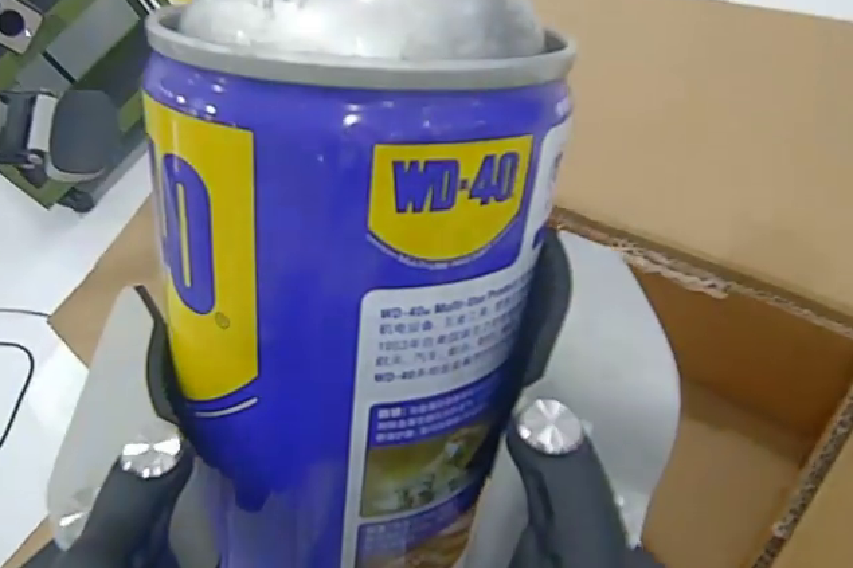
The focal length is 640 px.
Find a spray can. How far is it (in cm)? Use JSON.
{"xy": [359, 110], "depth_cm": 7.0}
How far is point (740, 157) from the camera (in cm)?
27.5
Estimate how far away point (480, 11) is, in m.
0.07
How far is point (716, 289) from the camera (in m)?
0.28
